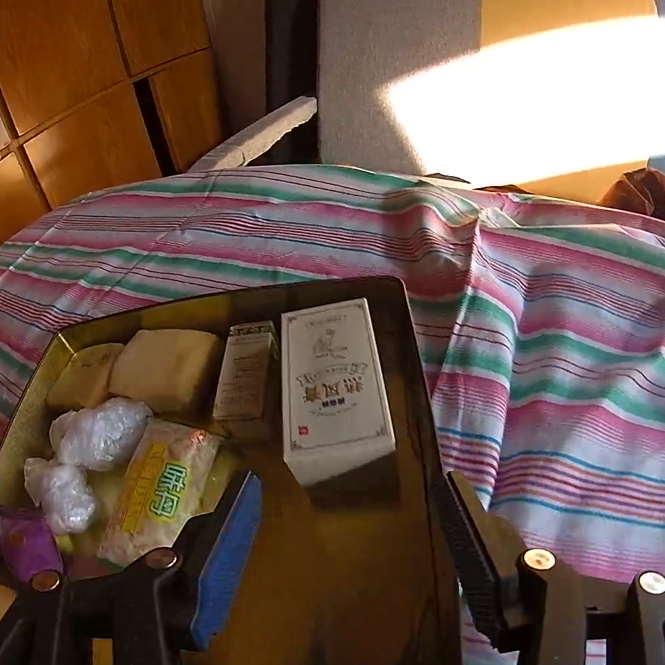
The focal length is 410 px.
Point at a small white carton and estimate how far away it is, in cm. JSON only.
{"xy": [337, 414], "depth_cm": 19.3}
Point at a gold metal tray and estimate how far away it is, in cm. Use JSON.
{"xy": [333, 663], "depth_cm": 16.4}
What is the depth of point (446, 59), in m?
0.657
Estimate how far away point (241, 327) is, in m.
0.269
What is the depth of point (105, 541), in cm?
18.5
